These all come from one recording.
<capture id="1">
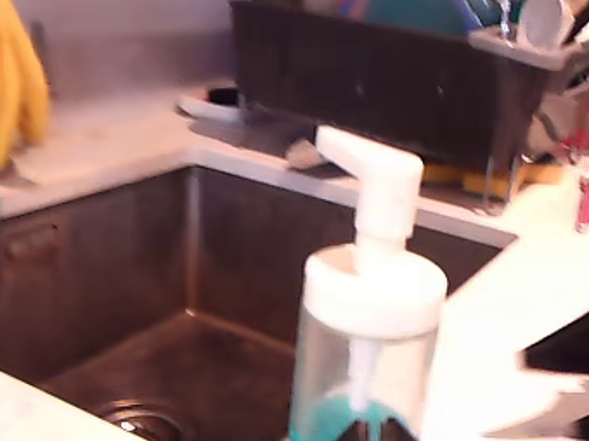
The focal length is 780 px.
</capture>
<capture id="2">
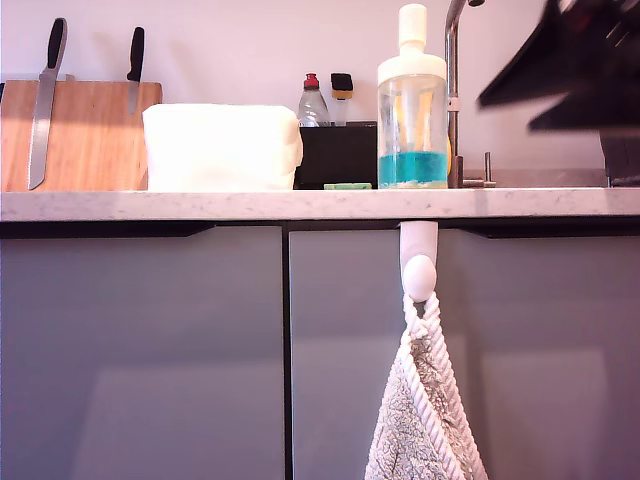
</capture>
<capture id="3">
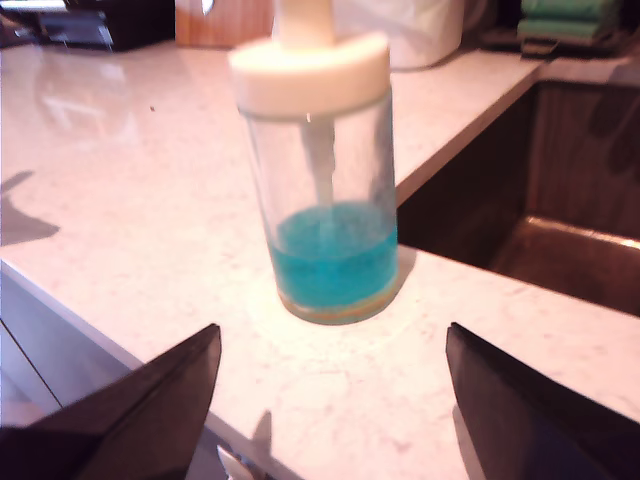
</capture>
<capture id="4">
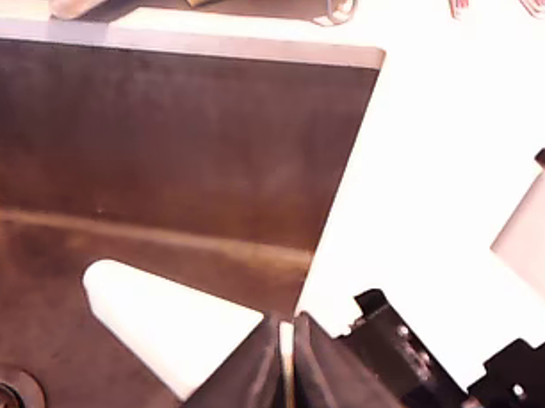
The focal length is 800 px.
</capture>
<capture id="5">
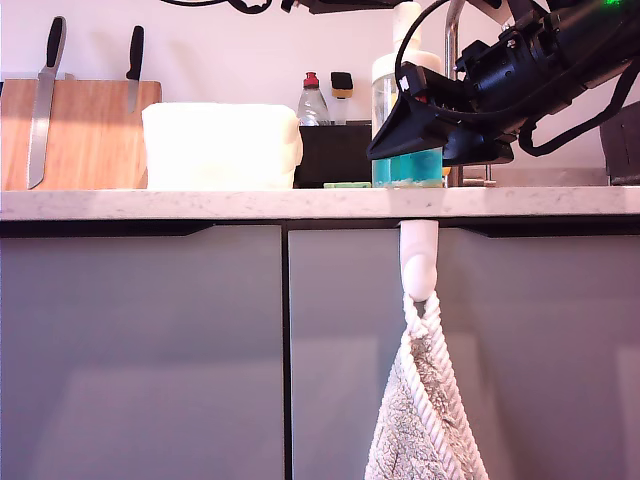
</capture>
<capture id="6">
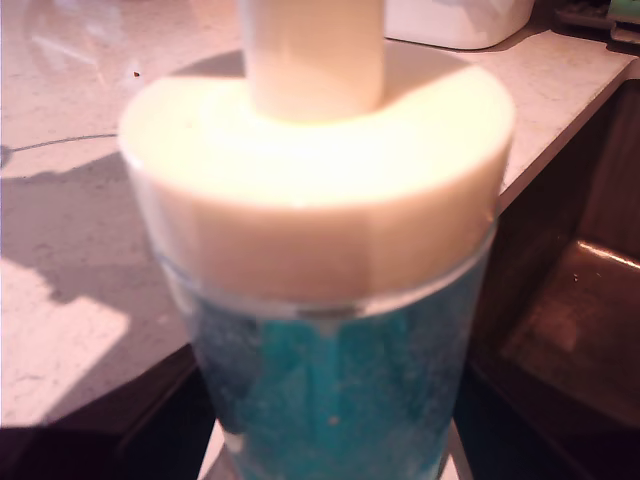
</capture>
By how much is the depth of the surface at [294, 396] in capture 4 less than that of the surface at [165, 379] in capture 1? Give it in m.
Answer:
0.710 m
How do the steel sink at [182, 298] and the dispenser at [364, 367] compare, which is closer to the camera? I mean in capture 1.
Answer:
the dispenser
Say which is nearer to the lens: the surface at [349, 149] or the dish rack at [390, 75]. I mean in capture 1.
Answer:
the surface at [349, 149]
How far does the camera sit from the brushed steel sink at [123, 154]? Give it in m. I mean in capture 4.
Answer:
0.691 m
